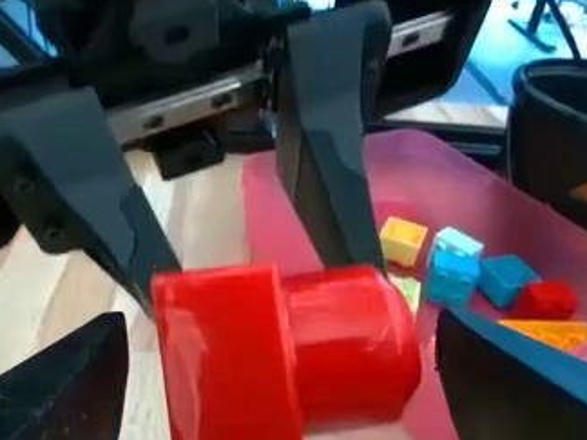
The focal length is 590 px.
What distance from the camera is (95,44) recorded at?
149 millimetres

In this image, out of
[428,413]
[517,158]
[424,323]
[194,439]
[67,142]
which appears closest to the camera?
[194,439]

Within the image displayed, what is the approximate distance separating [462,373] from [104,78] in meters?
0.110

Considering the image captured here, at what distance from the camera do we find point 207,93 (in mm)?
162

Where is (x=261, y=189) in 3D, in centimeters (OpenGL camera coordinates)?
(-2.5, 2.3, -45.8)

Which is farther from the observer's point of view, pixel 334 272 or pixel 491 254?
pixel 491 254

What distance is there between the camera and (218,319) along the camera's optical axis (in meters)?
0.082

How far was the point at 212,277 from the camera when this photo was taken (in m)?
0.085

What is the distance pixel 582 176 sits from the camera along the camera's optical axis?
0.430 m

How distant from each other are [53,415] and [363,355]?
0.143ft

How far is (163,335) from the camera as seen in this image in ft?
0.269

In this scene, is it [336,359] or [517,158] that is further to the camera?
[517,158]

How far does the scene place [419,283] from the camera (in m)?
0.458

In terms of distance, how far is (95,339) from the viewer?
0.089 metres

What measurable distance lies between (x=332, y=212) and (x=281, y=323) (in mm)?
61

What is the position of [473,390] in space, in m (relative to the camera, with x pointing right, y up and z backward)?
(0.028, -0.027, -0.095)

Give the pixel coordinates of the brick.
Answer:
[287, 364]

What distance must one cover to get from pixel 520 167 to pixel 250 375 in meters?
0.427
